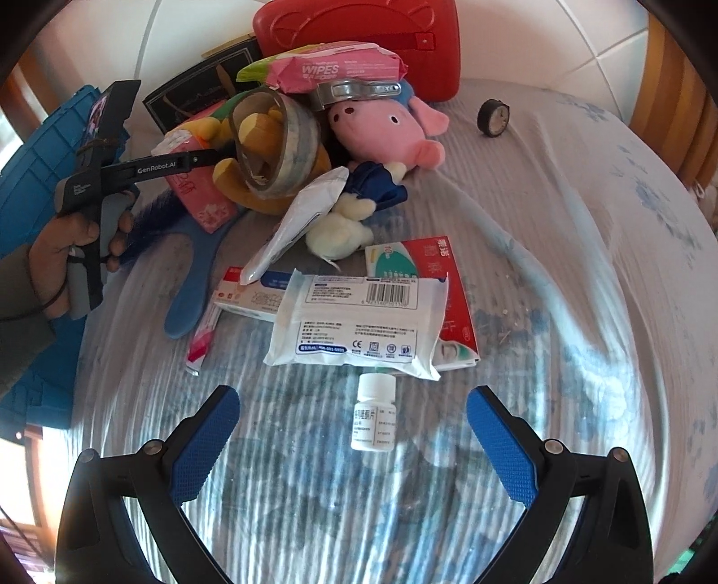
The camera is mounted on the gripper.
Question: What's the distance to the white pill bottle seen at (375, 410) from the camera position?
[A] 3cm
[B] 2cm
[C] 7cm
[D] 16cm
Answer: D

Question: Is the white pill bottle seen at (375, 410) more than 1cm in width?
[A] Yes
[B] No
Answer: A

